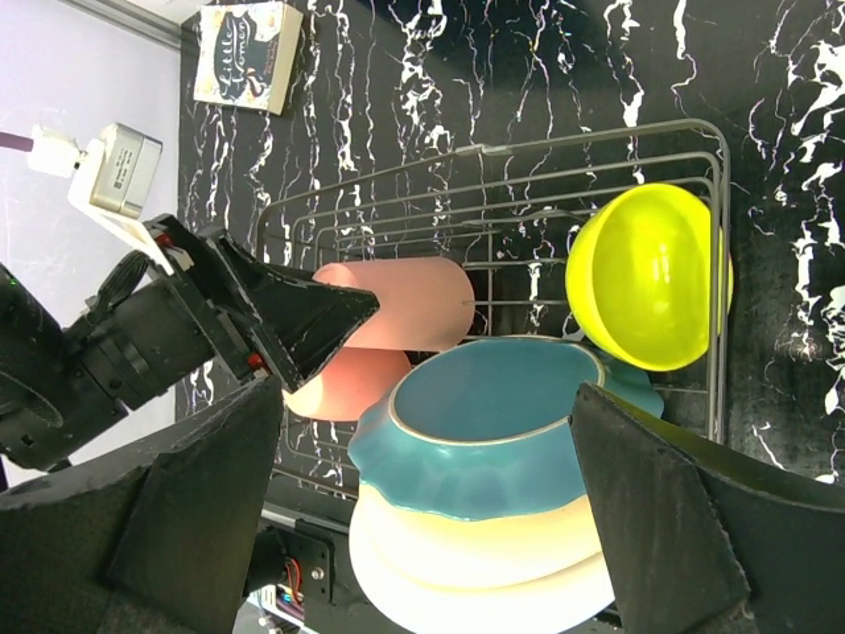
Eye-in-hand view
The lateral move that lines the hand up with the dish rack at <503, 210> is 7.1 centimetres to the right.
The forward distance from the fingertips along the gripper's pointing direction to the pink cup at <424, 293> is 20.0 centimetres.
The approach depth from the fingertips to the dish rack is about 29.6 centimetres.
